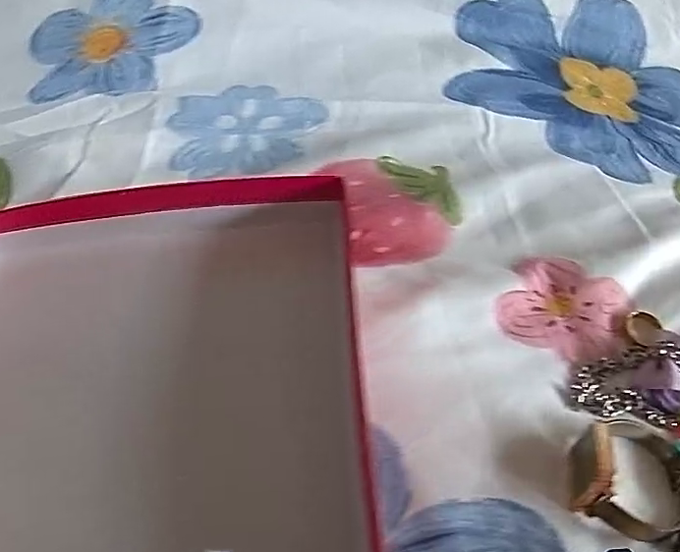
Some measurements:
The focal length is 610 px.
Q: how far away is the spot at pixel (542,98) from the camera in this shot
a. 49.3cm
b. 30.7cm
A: a
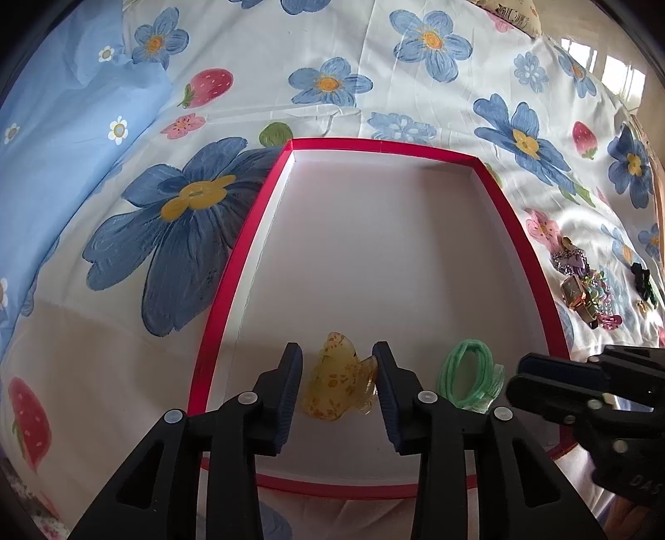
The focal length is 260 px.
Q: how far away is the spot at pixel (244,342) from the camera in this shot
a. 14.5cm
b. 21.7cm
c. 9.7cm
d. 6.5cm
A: a
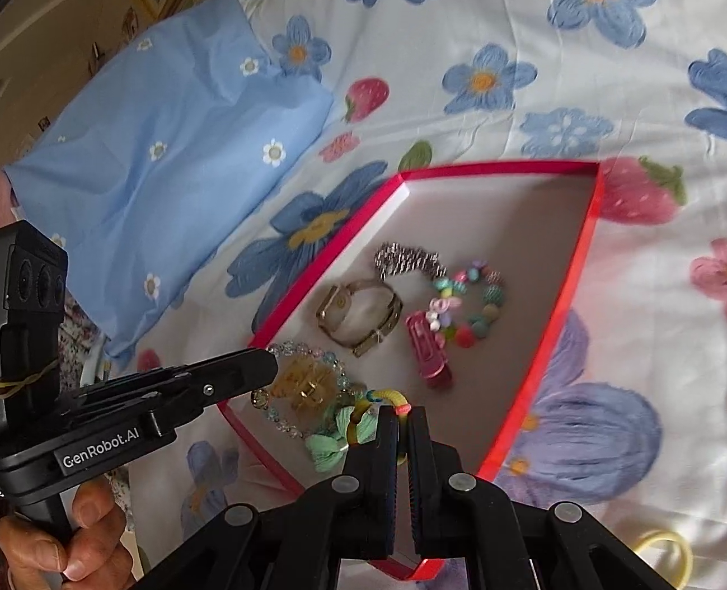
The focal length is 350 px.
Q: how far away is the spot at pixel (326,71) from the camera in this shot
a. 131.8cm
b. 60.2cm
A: b
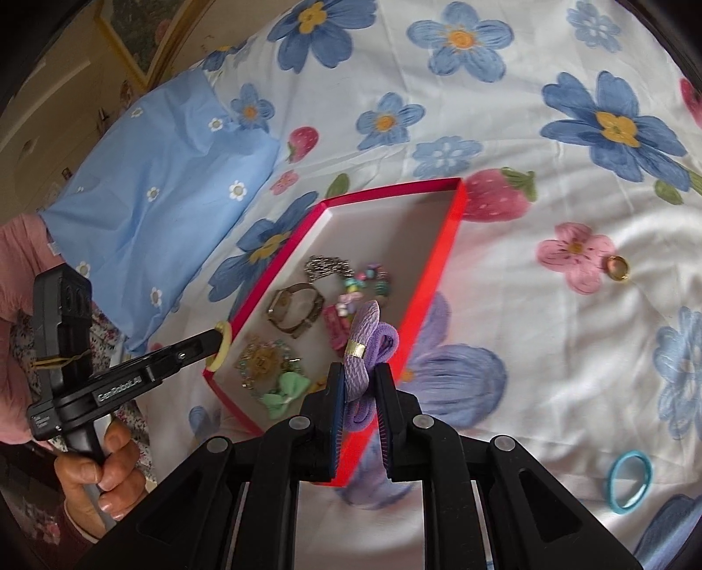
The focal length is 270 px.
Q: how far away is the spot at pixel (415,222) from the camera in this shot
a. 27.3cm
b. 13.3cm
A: a
